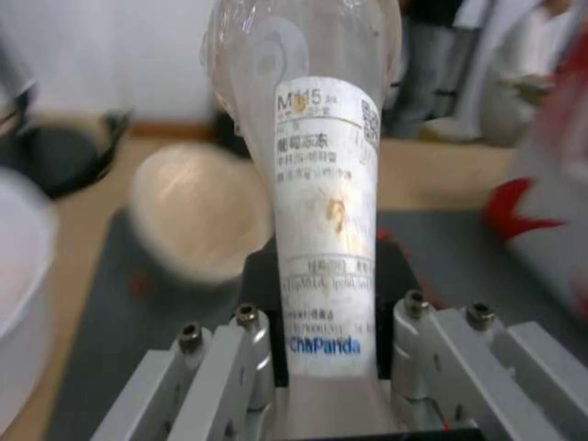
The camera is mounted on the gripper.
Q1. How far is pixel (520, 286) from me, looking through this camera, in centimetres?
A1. Around 49.9 cm.

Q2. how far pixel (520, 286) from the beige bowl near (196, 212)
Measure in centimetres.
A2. ~52.9 cm

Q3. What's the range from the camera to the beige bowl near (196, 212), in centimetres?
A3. Roughly 42.6 cm from the viewpoint.

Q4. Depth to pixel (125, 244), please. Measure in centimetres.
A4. 41.8 cm, roughly.

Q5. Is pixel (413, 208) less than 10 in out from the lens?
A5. No.

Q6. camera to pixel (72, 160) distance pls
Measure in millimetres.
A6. It's 492 mm away.

